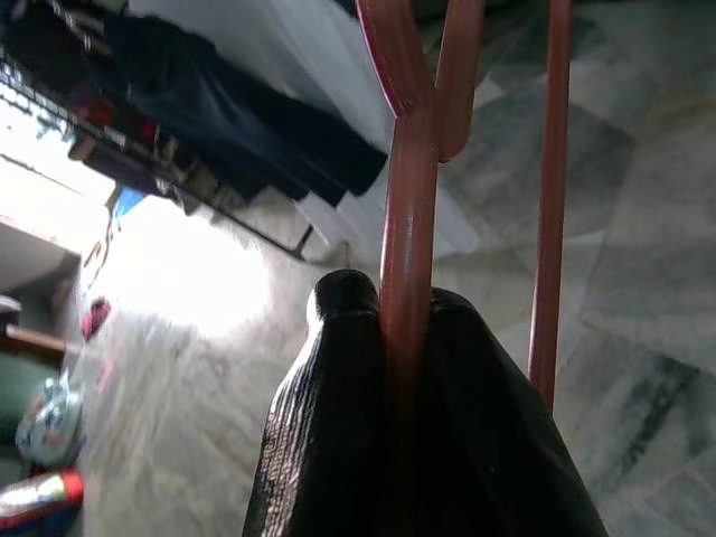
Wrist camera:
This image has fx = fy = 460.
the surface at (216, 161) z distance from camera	843 mm
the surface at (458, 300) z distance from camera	76 mm
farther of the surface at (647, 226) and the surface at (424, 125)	The surface at (647, 226)
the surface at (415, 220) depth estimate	75 mm
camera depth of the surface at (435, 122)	79 mm
